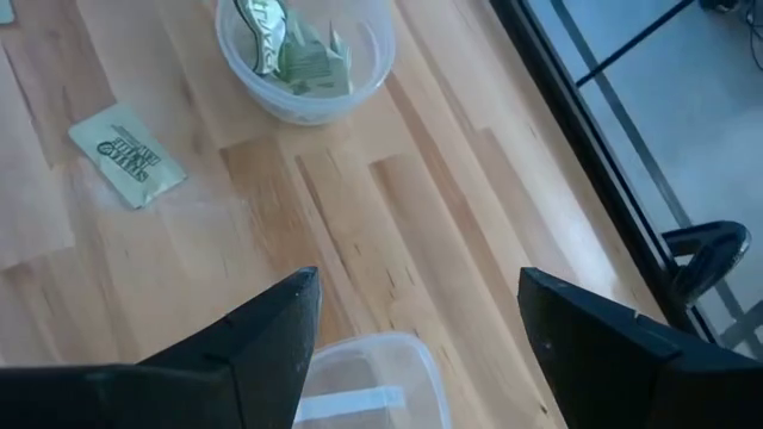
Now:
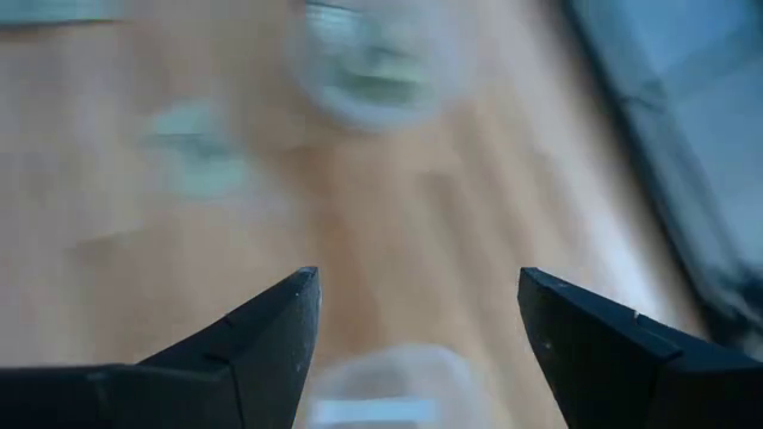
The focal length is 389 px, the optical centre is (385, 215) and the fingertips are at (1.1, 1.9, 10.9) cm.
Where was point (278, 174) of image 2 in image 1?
[217, 173]
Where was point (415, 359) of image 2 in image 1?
[380, 347]
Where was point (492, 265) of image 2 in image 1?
[447, 244]
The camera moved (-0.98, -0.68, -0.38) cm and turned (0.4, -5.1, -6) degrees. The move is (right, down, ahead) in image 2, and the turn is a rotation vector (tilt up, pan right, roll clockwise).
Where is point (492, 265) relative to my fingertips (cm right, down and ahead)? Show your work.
Same point in image 1: (447, 244)
Lens distortion: small, but the parallax is too slight for a reliable depth
Depth ≈ 27.7 cm
Right of the camera = (x - centre x) * depth / focal length = (492 - 385) * 27.7 / 389 = 7.6 cm
Down from the camera = (y - centre y) * depth / focal length = (265 - 215) * 27.7 / 389 = 3.6 cm
Offset = (right, down, depth) - fingertips = (7.6, 3.6, 27.7) - (1.1, 1.9, 10.9) = (6.5, 1.7, 16.8) cm
Would the fingertips close on that exact spot? no
